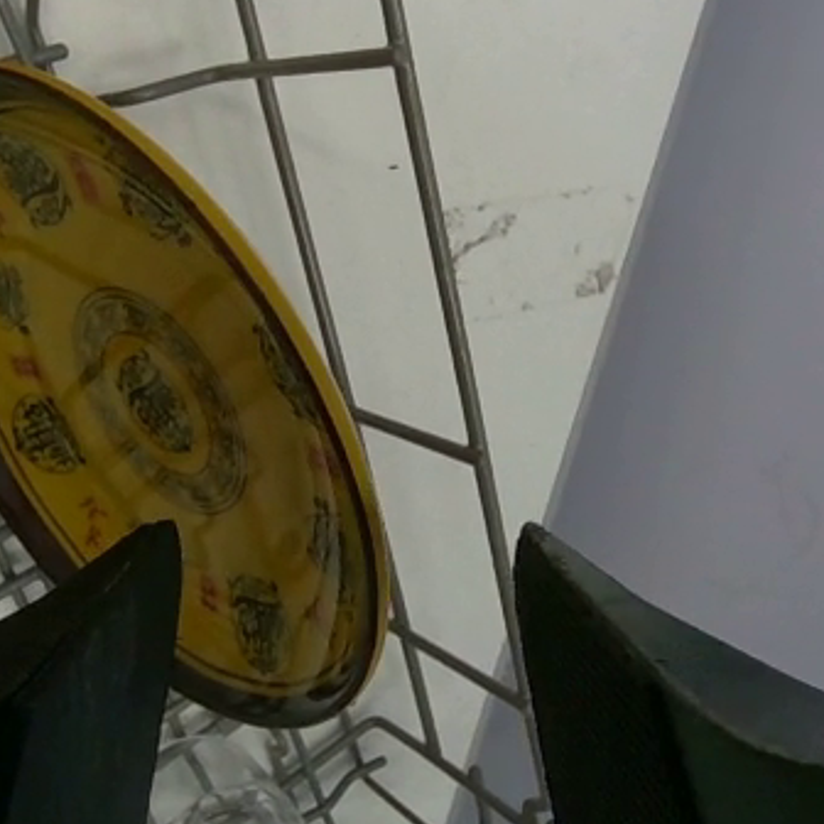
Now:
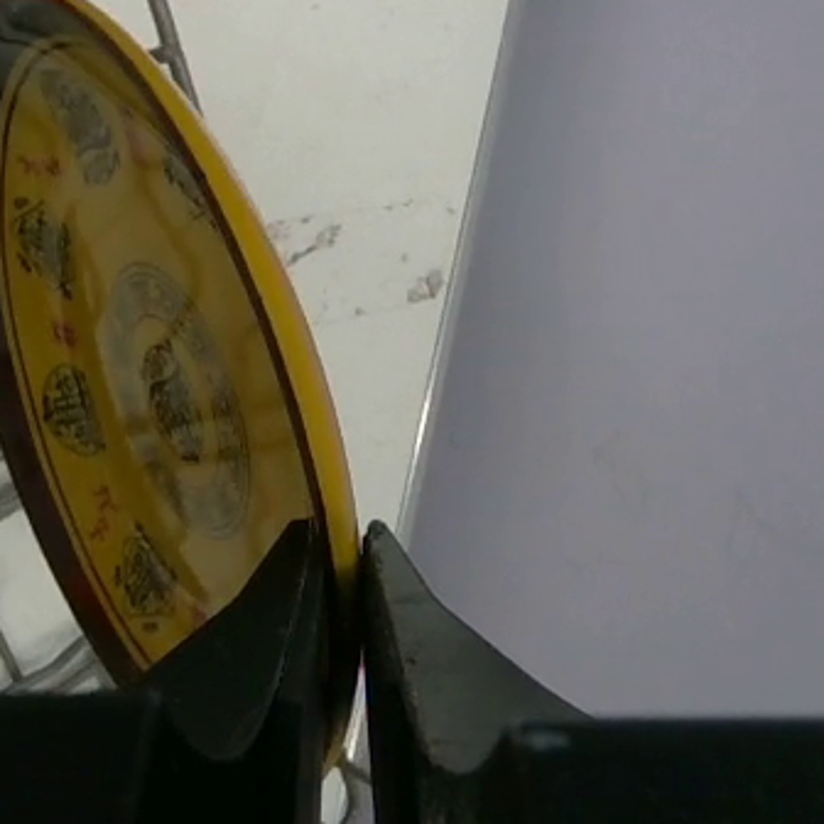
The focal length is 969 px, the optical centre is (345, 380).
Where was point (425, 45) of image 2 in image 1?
[623, 15]
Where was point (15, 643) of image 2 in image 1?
hidden
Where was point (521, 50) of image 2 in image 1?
[717, 18]
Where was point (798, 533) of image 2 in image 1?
out of view
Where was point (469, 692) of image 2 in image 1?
on the gripper
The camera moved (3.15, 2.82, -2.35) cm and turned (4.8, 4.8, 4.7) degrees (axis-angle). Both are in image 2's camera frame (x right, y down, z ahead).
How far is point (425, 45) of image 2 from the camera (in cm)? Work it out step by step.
Same point in image 1: (623, 15)
Lens distortion: small
With the camera's turn undone = (623, 15) rotated by (-4.8, -4.8, -4.7) degrees = (505, 94)
Disparity in x = 505 - 425 = 80 px
Pixels from centre = 505 - 345 = 160 px
Depth = (focal length * move right - pixels from centre * move ahead) / disparity = (969 * 3.15 - 160 * (-2.35)) / 80 = (3052.35 - (-376)) / 80 = 3428.35 / 80 = 42.9 cm
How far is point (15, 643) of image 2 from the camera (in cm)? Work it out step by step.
Same point in image 1: hidden, so can't triangulate
Estimated depth ~ 31.5 cm
